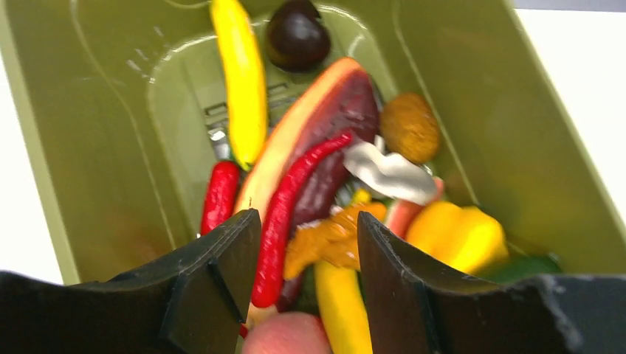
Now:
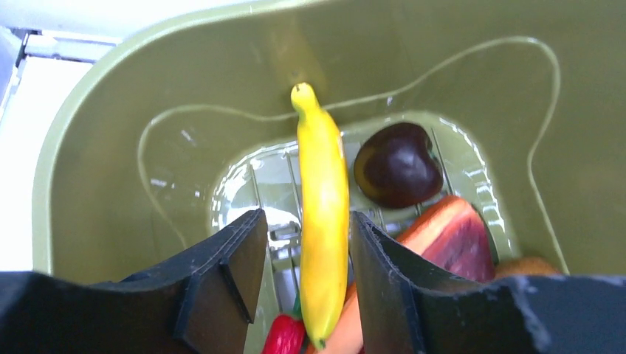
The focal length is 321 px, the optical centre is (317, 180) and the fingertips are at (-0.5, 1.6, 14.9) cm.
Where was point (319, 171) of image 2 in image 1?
[233, 43]
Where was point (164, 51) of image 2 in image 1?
out of view
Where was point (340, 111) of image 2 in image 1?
[248, 3]
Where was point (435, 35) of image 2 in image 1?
out of view
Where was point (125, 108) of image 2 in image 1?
out of view
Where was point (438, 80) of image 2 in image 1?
out of view
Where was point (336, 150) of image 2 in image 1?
[245, 27]
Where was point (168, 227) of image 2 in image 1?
[114, 96]
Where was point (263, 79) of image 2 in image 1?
out of view
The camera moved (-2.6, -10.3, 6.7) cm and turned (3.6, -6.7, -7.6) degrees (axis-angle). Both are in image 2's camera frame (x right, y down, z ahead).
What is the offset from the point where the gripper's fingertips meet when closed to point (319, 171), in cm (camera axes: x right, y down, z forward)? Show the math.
In image 1: (233, 43)
Lens distortion: small
Without the rotation = (233, 43) rotated by (-3.6, 6.7, 7.6) degrees = (290, 62)
Parallax in y = 62 - 171 = -109 px
Pixels from centre = 62 - 180 = -118 px
Depth = (focal length · move down - pixels from centre · move ahead) / parallax = (321 · (-10.3) - (-118) · 6.7) / (-109) = (-3306.3 - (-790.6)) / (-109) = -2515.7 / (-109) = 23.1 cm
Right of the camera = (x - centre x) · depth / focal length = (319 - 317) · 23.1 / 321 = 0.1 cm
Down from the camera = (y - centre y) · depth / focal length = (171 - 180) · 23.1 / 321 = -0.6 cm
From the fingertips = (right, down, depth) - fingertips = (0.1, -0.6, 23.1) - (-0.5, 1.6, 14.9) = (0.6, -2.2, 8.2) cm
Would closing now pinch that exact spot? no
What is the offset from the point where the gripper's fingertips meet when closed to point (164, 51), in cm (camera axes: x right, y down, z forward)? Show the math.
In image 1: out of view, so can't triangulate
Estimated depth ≈ 14.3 cm
Right of the camera = (x - centre x) · depth / focal length = (164 - 317) · 14.3 / 321 = -6.8 cm
Down from the camera = (y - centre y) · depth / focal length = (51 - 180) · 14.3 / 321 = -5.7 cm
From the fingertips = (right, down, depth) - fingertips = (-6.8, -5.7, 14.3) - (-0.5, 1.6, 14.9) = (-6.3, -7.3, -0.6) cm
Would closing now pinch that exact spot? no
